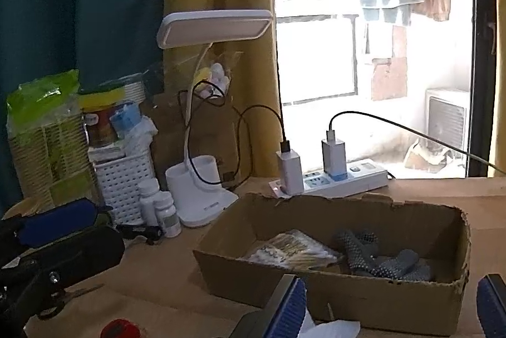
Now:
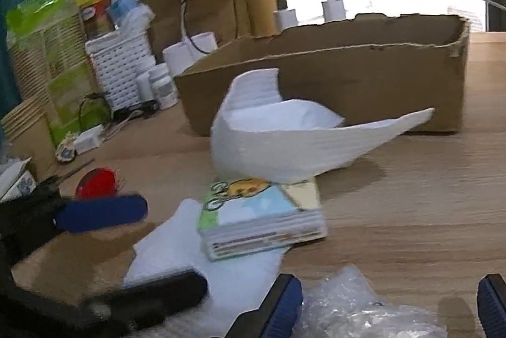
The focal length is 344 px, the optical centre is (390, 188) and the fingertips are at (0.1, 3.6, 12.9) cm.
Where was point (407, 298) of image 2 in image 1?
out of view
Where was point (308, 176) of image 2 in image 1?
out of view
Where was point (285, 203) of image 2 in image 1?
out of view
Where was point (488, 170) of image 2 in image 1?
out of view
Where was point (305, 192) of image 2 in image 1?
out of view
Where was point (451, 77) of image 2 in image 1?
[452, 305]
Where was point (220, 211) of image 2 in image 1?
out of view
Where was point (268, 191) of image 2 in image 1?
out of view
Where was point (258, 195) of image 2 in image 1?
out of view
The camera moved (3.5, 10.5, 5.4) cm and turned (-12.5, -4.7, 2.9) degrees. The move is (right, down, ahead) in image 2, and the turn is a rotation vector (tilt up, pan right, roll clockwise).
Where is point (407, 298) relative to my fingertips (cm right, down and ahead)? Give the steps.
In image 1: out of view, so can't triangulate
Depth ≈ 14.3 cm
Right of the camera = (x − centre x) × depth / focal length = (407 − 390) × 14.3 / 344 = 0.7 cm
Down from the camera = (y − centre y) × depth / focal length = (298 − 188) × 14.3 / 344 = 4.6 cm
From the fingertips = (right, down, depth) − fingertips = (0.7, 4.6, 14.3) − (0.1, 3.6, 12.9) = (0.6, 1.0, 1.4) cm
Is that point where the fingertips would close? maybe
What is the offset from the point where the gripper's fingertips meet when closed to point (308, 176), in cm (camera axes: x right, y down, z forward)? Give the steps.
In image 1: out of view, so can't triangulate
Depth ≈ 17.3 cm
Right of the camera = (x − centre x) × depth / focal length = (308 − 390) × 17.3 / 344 = -4.1 cm
Down from the camera = (y − centre y) × depth / focal length = (176 − 188) × 17.3 / 344 = -0.6 cm
From the fingertips = (right, down, depth) − fingertips = (-4.1, -0.6, 17.3) − (0.1, 3.6, 12.9) = (-4.2, -4.2, 4.4) cm
Is that point where the fingertips would close? no
